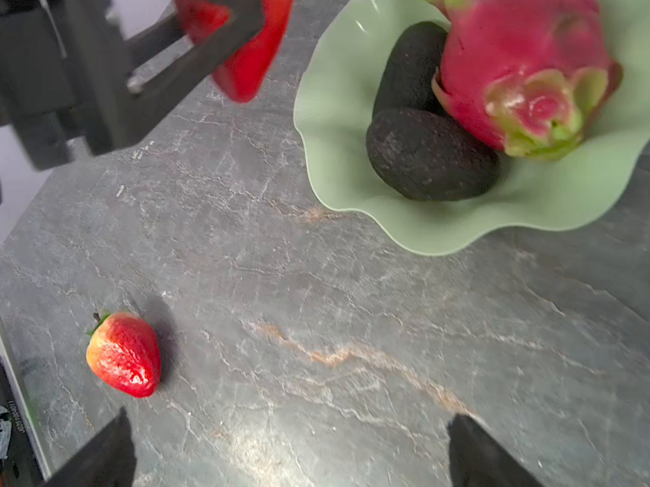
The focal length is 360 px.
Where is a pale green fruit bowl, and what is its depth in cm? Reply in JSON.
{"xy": [560, 195], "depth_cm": 20.1}
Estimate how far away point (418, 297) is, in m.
0.261
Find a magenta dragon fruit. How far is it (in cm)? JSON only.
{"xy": [528, 75], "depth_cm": 19.0}
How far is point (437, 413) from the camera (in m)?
0.233
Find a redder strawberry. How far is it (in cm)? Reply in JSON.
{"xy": [123, 357], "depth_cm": 31.4}
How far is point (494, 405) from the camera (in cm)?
22.1
